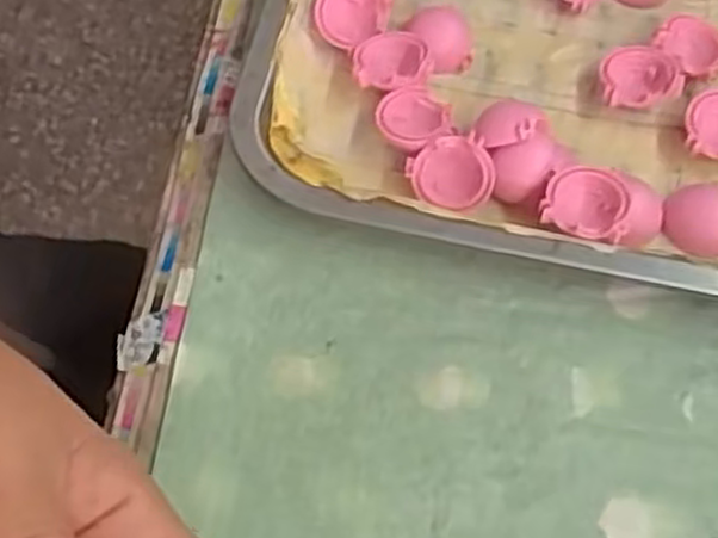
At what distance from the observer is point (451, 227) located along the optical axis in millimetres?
315

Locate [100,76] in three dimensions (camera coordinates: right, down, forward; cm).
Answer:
(-36.8, -27.3, 128.7)

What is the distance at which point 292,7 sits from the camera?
0.36m

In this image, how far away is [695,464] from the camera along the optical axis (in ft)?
0.99

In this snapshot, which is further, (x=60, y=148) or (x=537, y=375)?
(x=60, y=148)

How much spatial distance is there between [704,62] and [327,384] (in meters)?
0.20

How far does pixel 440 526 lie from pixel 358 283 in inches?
3.52

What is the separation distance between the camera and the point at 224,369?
313 millimetres

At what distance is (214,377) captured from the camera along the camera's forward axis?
0.31 metres

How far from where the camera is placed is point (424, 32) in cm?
36.2

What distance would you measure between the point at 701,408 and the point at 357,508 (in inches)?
4.83

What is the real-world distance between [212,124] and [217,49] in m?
0.04

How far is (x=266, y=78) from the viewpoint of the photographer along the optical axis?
341 mm

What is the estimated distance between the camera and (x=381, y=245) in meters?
0.34

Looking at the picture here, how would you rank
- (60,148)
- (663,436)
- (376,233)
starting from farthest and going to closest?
(60,148) → (376,233) → (663,436)

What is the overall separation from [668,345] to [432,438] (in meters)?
0.09

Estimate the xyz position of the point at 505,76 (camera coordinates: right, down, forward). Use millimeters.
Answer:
(60, -79, 371)

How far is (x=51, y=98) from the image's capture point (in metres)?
1.27

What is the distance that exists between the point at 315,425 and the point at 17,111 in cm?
109.7

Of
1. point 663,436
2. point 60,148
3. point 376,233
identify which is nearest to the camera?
point 663,436

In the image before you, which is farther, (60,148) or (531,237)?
(60,148)

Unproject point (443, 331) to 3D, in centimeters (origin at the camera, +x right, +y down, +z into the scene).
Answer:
(3.0, 2.2, 32.2)

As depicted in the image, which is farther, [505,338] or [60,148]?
[60,148]
